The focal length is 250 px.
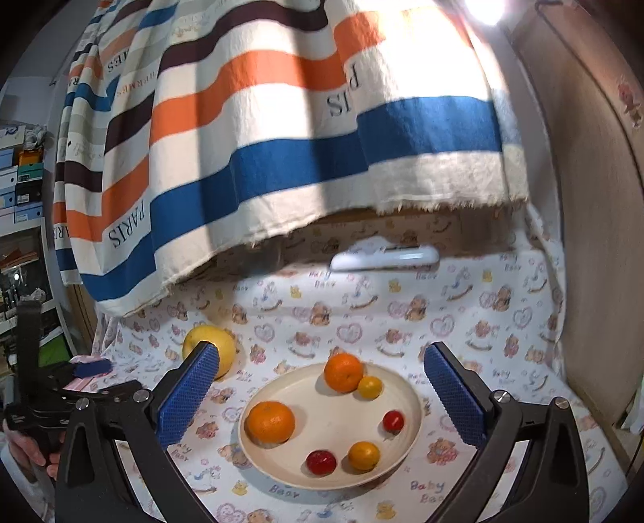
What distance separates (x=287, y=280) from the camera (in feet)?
1.125

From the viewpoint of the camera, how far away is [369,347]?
0.339m

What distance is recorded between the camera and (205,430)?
234mm

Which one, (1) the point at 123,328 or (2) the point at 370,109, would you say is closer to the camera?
(2) the point at 370,109

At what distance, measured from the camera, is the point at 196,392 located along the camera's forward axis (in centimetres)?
8.4

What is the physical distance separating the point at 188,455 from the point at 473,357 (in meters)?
0.389

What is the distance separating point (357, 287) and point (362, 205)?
0.396ft

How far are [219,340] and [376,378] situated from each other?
23.4 centimetres

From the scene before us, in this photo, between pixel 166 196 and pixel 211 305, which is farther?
pixel 211 305

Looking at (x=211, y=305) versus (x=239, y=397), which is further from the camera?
(x=211, y=305)

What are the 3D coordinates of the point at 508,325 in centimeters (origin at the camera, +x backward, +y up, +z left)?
(-27.2, -7.7, -26.5)

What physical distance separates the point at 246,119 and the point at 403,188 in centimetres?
19.4

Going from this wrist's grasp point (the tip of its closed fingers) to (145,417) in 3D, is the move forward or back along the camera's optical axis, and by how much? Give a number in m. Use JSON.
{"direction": "back", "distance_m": 0.078}

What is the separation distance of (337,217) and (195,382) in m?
0.400

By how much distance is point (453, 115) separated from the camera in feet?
0.605

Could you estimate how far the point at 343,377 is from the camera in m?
0.275

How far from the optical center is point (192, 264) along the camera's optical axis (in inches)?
11.44

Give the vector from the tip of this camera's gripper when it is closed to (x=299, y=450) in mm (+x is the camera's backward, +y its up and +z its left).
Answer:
(-72, -145, 24)

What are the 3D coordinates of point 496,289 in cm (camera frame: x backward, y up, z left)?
(-27.6, -2.4, -23.8)

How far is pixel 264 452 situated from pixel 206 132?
403mm

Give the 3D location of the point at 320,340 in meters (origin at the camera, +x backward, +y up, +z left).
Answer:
(-0.353, -0.102, 0.003)

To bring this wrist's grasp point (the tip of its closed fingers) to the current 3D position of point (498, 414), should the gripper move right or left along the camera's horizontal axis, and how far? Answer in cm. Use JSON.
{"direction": "right", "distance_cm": 5.5}

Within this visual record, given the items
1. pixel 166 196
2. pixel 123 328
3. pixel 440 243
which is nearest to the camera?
pixel 166 196

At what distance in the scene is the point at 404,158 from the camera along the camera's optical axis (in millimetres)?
220

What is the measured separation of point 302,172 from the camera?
0.292m

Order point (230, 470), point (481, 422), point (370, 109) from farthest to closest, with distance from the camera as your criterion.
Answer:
point (370, 109) → point (230, 470) → point (481, 422)

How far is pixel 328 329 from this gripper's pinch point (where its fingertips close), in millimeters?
221
